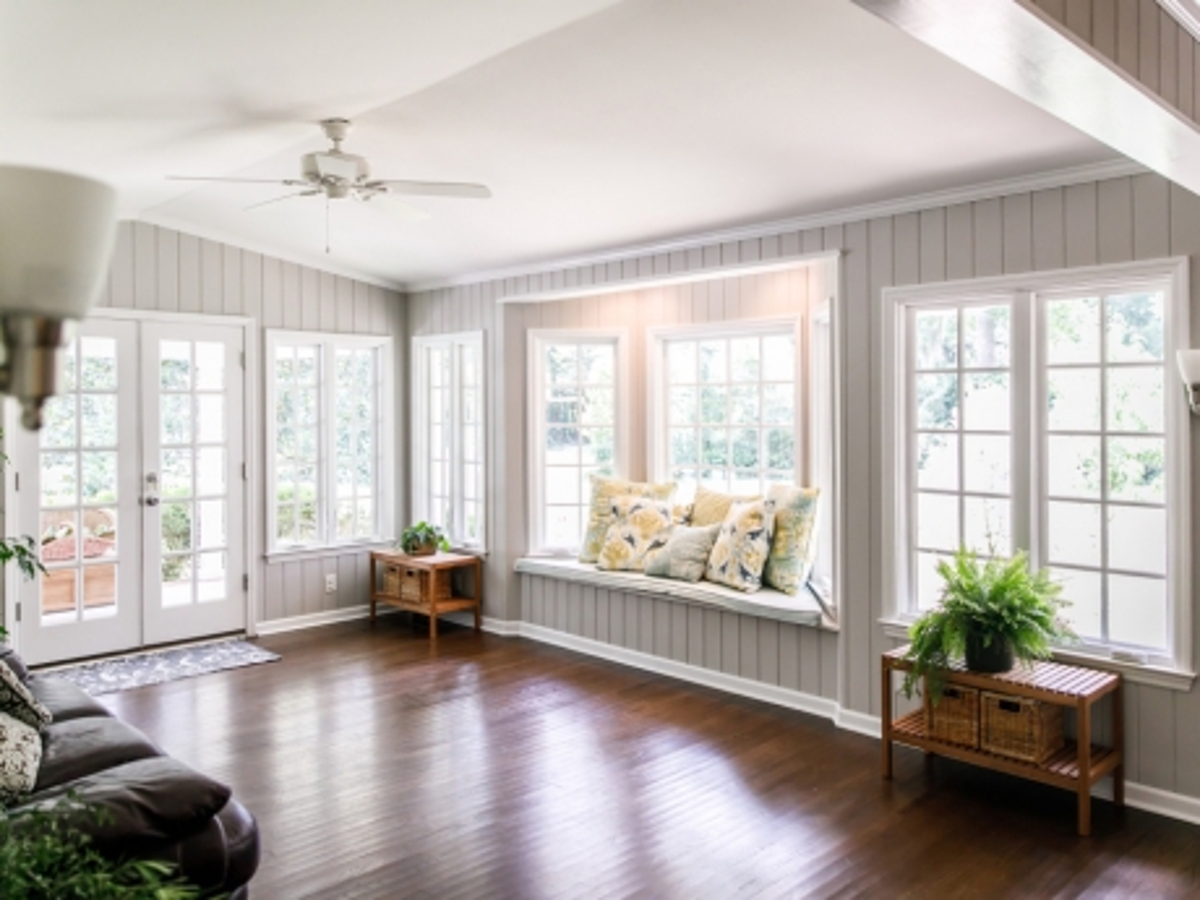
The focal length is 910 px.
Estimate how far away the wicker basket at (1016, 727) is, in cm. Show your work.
Edge pixels: (979, 727), (1063, 727)
Actual size ≈ 31.5 cm
Size in the image = 1063 - 979 = 84 px
Depth = focal length × actual size / size in the image = 910 × 31.5 / 84 = 341.2 cm
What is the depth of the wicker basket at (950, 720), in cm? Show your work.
Edge pixels: (952, 685), (952, 744)
Actual size ≈ 23.5 cm
Size in the image = 744 - 685 = 59 px
Depth = focal length × actual size / size in the image = 910 × 23.5 / 59 = 362.5 cm
